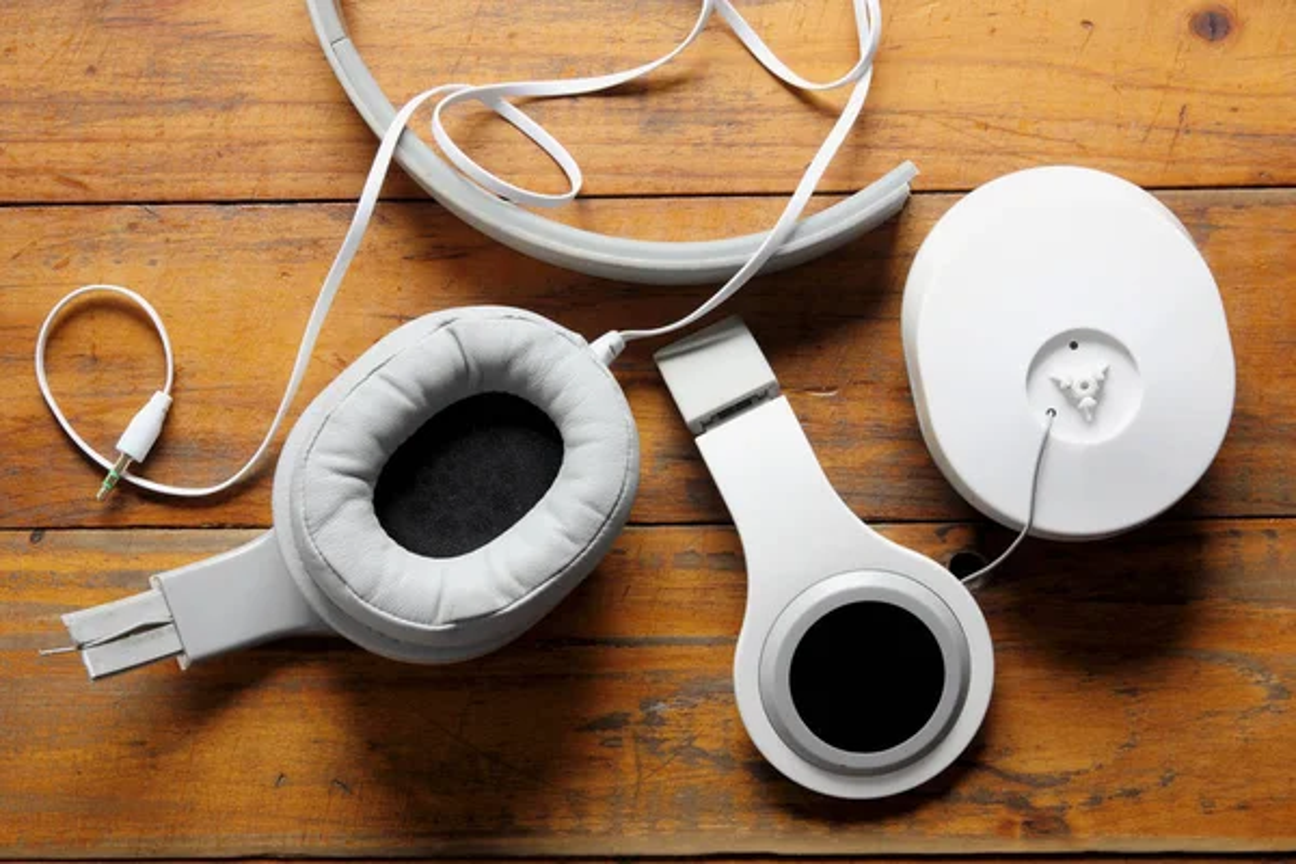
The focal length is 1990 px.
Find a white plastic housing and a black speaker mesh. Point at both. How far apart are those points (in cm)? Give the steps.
White plastic housing: pixel (1068, 351), depth ≈ 50.2 cm
Black speaker mesh: pixel (467, 476), depth ≈ 50.2 cm
Offset across the image ≈ 15.5 cm
Depth offset = 50.2 - 50.2 = 0.0 cm
Straight-line distance = √(offset across the image² + depth offset²) = √(15.5² + 0.0²) = 15.5 cm
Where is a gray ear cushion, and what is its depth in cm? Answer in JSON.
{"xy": [396, 411], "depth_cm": 48.9}
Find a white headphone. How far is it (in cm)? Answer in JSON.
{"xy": [826, 595], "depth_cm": 50.8}
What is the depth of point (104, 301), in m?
0.533
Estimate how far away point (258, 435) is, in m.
0.531
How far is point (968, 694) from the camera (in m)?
0.513
